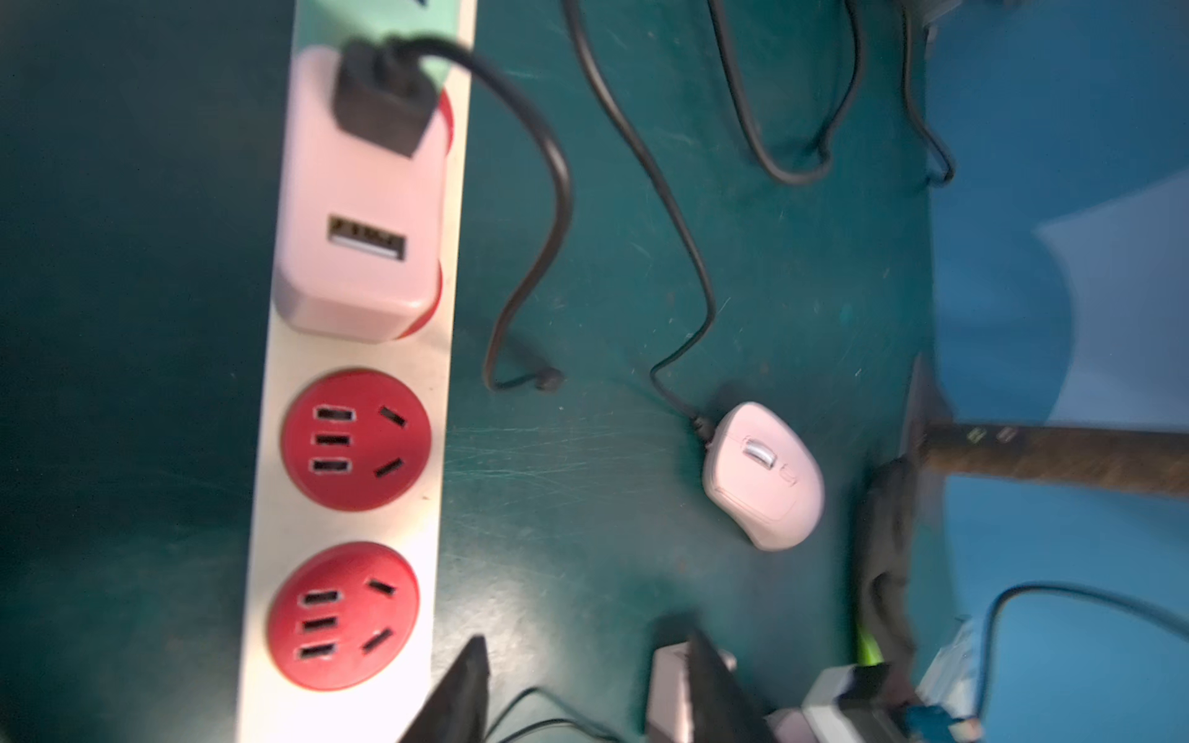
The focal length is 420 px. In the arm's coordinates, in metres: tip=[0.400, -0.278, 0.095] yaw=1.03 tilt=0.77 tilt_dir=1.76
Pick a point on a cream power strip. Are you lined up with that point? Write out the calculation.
Cream power strip: pixel (361, 361)
Spot straight below the gripper: (463, 548)
Gap right in the picture ≈ -0.040 m
Gap up in the picture ≈ 0.061 m
Picture right, in the arm's axes = (cos(yaw), sin(yaw)) = (cos(1.03), sin(1.03)) = (0.515, 0.857)
Picture up, in the arm's axes = (-sin(yaw), cos(yaw)) = (-0.857, 0.515)
Move = gap right · picture right + gap up · picture up = -0.040 · (0.515, 0.857) + 0.061 · (-0.857, 0.515) = (-0.073, -0.003) m
Target = tip + move = (0.400, -0.278) + (-0.073, -0.003) = (0.327, -0.281) m
Length of the move = √((-0.073)² + (-0.003)²) = 0.073 m
Lined up (within 0.02 m)? 0.073 ≥ 0.02, so no
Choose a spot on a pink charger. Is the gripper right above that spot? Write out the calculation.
Pink charger: pixel (361, 213)
Spot straight below the gripper: (463, 548)
Gap right in the picture ≈ -0.046 m
Gap up in the picture ≈ 0.081 m
Picture right, in the arm's axes = (cos(yaw), sin(yaw)) = (cos(1.03), sin(1.03)) = (0.515, 0.857)
Picture up, in the arm's axes = (-sin(yaw), cos(yaw)) = (-0.857, 0.515)
Move = gap right · picture right + gap up · picture up = -0.046 · (0.515, 0.857) + 0.081 · (-0.857, 0.515) = (-0.093, 0.002) m
Target = tip + move = (0.400, -0.278) + (-0.093, 0.002) = (0.307, -0.276) m
Length of the move = √((-0.093)² + 0.002²) = 0.093 m
Lined up (within 0.02 m)? 0.093 ≥ 0.02, so no
